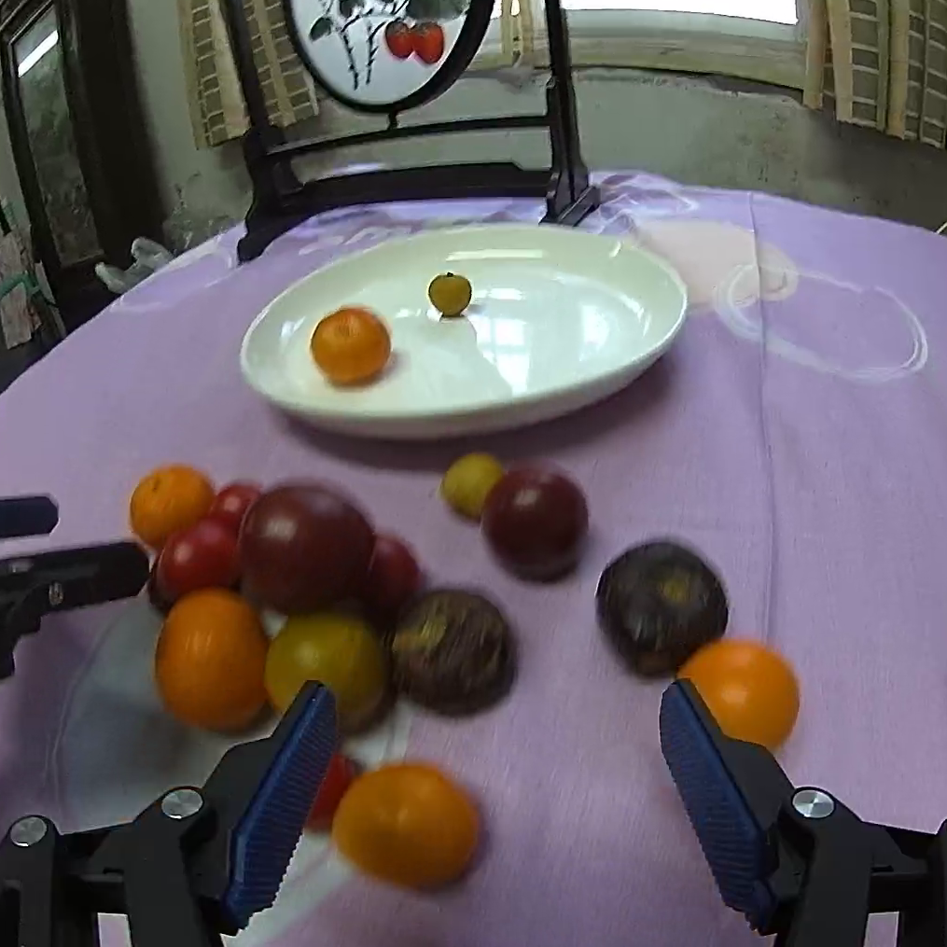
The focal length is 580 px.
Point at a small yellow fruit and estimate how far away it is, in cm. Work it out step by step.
Location: (474, 476)
Edges: (455, 509), (485, 453)
Apparent size = √((485 − 455)² + (509 − 453)²) = 64 px
Actual size ≈ 2.5 cm
Distance = focal length × actual size / apparent size = 580 × 2.5 / 64 = 22.7 cm
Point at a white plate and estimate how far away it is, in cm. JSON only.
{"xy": [567, 316], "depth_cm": 32.9}
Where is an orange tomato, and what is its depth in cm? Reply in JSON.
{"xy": [748, 687], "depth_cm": 13.8}
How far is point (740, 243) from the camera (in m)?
0.379
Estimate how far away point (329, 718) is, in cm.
11.2
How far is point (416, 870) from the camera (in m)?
0.126
